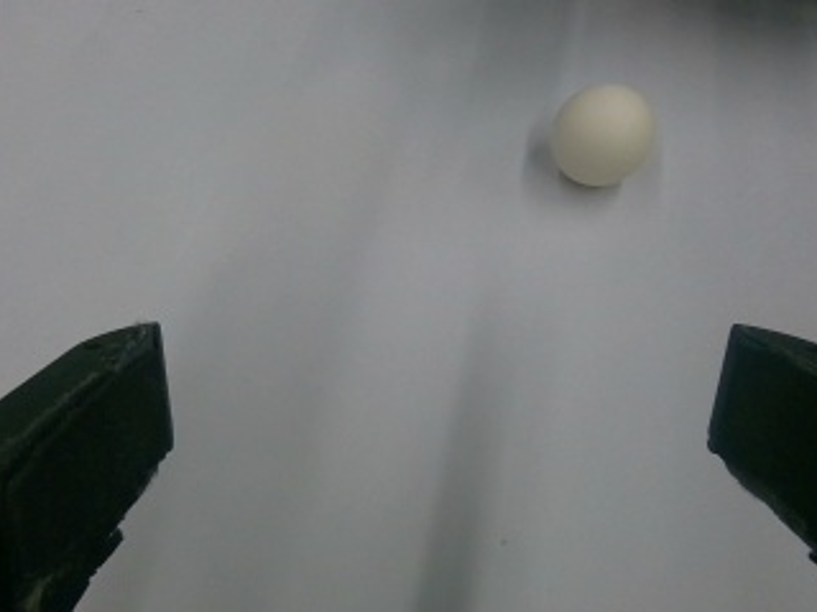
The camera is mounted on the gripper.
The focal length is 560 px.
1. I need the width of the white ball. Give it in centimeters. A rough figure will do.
About 4 centimeters
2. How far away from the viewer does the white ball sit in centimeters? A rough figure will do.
About 21 centimeters
